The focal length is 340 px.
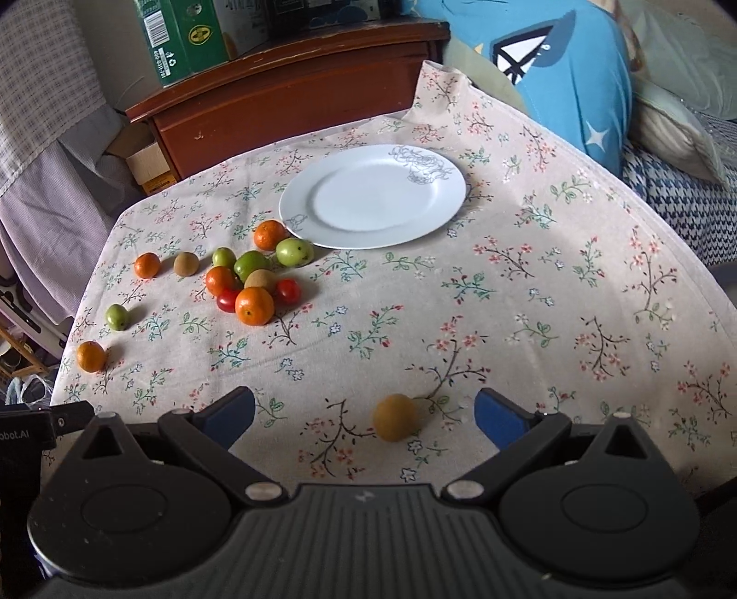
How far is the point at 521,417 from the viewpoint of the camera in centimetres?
9.3

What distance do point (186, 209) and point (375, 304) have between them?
0.346 metres

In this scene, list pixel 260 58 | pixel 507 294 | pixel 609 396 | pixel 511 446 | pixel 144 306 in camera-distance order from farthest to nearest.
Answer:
pixel 260 58, pixel 144 306, pixel 507 294, pixel 609 396, pixel 511 446

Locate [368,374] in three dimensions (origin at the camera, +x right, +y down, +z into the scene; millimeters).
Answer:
(3, 46, 238)

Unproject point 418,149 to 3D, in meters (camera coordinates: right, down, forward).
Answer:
(0.070, -0.206, 0.402)

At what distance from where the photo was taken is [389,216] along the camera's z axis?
340mm

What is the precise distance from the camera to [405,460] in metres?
0.195

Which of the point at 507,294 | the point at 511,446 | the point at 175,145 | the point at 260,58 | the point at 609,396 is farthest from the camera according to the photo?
the point at 175,145

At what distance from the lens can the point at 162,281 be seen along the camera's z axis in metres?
0.348

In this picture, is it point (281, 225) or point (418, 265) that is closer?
point (418, 265)

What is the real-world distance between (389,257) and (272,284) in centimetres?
10.7

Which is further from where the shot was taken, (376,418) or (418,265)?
(418,265)

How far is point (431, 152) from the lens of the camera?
1.284ft

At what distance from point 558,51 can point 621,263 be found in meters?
0.195

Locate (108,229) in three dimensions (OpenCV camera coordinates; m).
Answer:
(-0.529, -0.166, 0.553)

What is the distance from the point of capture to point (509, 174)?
34.4cm

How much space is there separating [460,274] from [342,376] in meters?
0.131

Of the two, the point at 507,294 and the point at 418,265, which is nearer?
the point at 507,294

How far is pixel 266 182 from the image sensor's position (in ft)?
1.430

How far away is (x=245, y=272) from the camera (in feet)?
0.986

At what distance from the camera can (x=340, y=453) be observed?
20.4 cm

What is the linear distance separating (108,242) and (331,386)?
46.9cm

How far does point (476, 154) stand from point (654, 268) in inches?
10.45
